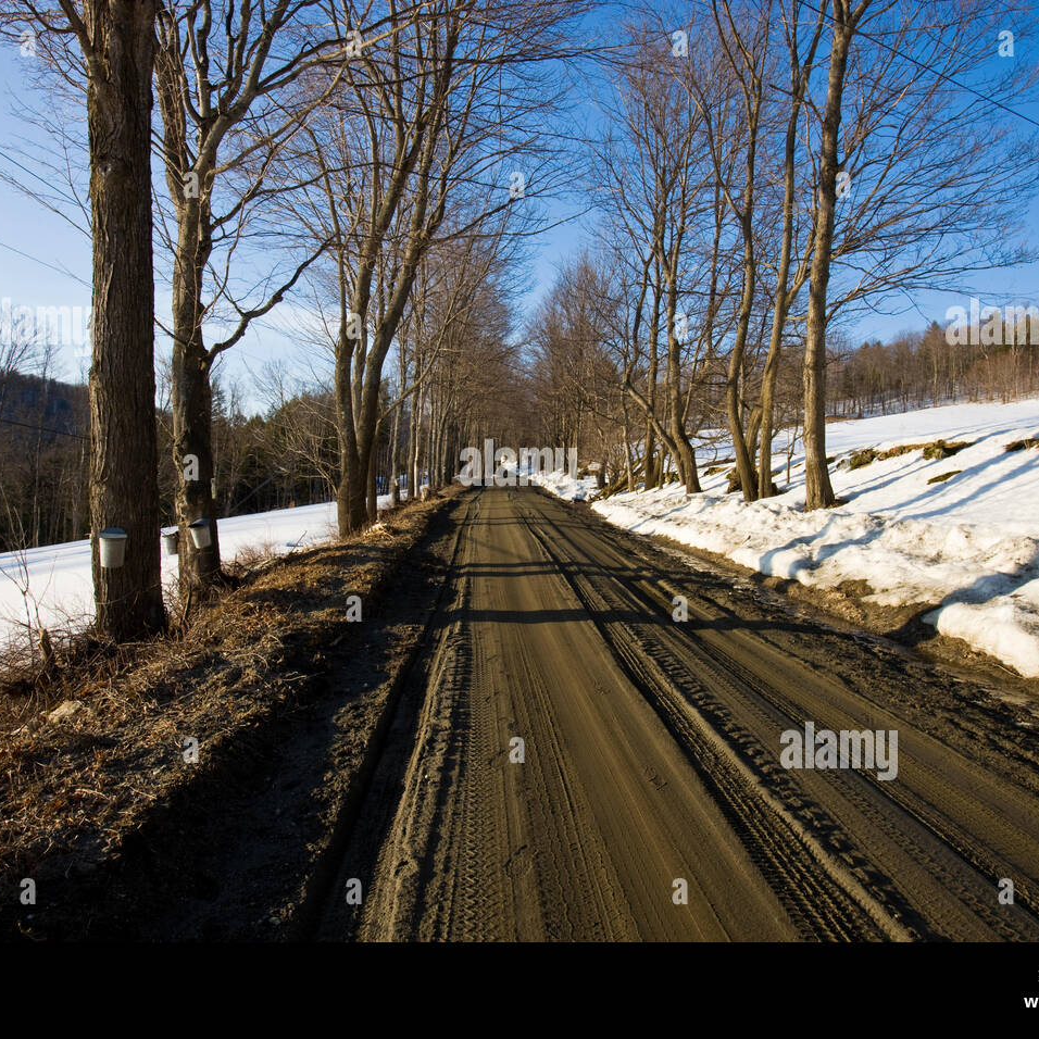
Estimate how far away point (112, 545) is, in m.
5.250
